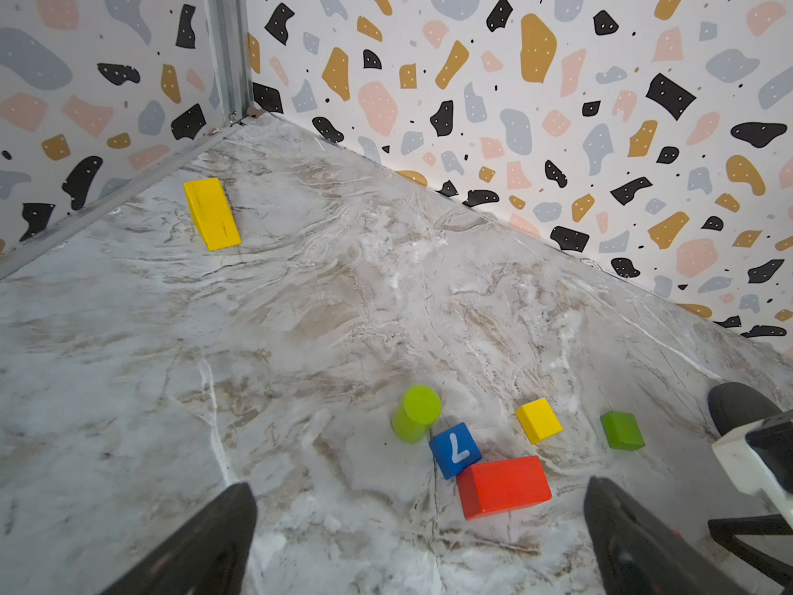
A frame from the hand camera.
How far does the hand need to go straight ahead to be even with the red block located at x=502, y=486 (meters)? It's 0.100 m.
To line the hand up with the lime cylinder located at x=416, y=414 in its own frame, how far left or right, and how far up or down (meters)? Go 0.002 m left and 0.082 m down.
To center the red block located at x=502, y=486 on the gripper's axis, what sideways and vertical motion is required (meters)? You'd move 0.059 m right and 0.123 m down.
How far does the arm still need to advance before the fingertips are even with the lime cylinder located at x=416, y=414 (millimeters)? 125 mm from the fingertips.
